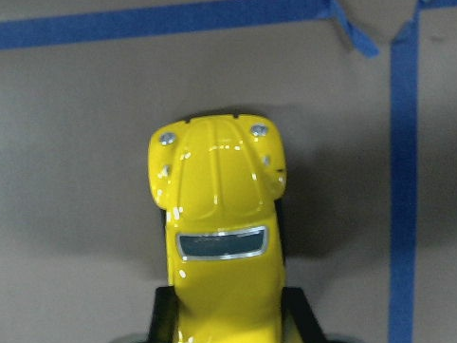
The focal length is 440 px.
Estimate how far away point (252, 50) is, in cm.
16.2
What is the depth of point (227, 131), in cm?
15.2
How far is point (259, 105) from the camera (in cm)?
16.7
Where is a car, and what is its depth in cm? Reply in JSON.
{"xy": [217, 166], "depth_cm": 14.9}
